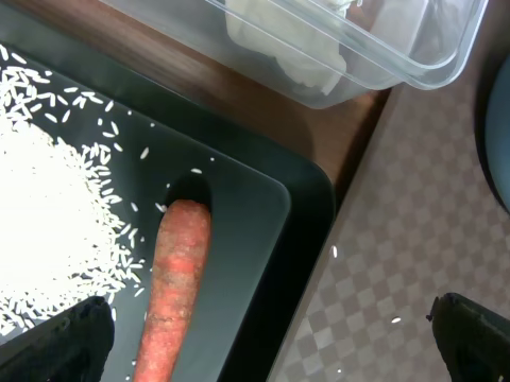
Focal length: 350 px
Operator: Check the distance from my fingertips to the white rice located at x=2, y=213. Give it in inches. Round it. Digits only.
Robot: 6
